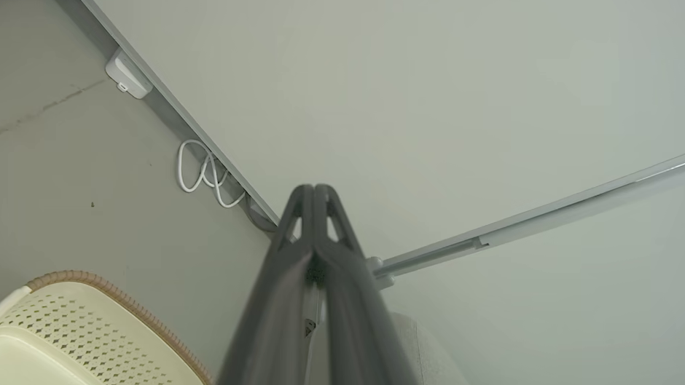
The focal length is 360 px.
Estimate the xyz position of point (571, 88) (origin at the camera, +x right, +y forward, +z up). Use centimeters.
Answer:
(44.1, 68.4, 20.1)

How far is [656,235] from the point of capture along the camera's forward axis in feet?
2.876

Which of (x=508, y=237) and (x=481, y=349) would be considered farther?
(x=481, y=349)

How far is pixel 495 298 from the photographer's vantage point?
1049mm

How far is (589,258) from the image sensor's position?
935 mm

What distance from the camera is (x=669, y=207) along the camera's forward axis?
2.717ft

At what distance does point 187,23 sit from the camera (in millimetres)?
641

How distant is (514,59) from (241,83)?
53.1 cm

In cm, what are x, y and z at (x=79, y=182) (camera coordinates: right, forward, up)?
(-43.4, 55.8, 1.6)

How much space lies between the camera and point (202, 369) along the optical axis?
0.453 meters

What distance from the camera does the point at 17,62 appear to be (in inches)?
20.70

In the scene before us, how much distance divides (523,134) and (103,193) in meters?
0.815

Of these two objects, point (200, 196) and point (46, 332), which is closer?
point (46, 332)

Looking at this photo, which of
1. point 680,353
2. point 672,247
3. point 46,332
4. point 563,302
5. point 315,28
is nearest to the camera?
point 46,332

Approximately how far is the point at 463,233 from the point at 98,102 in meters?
0.866

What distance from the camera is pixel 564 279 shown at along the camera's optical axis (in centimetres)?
98.5

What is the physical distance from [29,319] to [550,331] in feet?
4.143

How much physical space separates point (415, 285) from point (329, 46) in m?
0.707

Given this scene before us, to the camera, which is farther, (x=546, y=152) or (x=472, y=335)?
(x=472, y=335)

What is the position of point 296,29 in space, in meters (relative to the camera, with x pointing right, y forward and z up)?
(-0.084, 0.640, 0.305)

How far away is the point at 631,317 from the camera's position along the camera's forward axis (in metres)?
1.058

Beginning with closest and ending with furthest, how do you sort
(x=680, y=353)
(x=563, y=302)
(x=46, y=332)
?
(x=46, y=332) < (x=563, y=302) < (x=680, y=353)

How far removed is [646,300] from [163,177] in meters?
1.293
